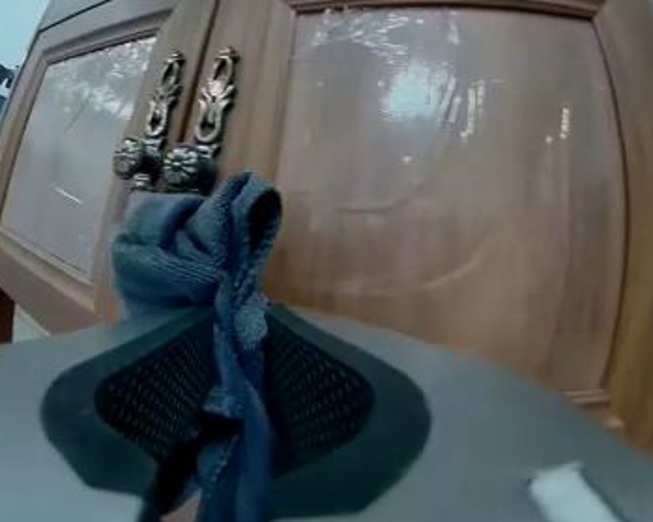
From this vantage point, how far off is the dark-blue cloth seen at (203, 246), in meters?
Depth: 0.097 meters.
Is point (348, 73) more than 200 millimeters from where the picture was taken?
no
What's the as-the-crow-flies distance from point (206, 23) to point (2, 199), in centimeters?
That's roughly 28.5 centimeters.
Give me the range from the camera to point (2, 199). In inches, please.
I'd say 6.6 inches.
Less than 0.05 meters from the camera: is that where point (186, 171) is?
no
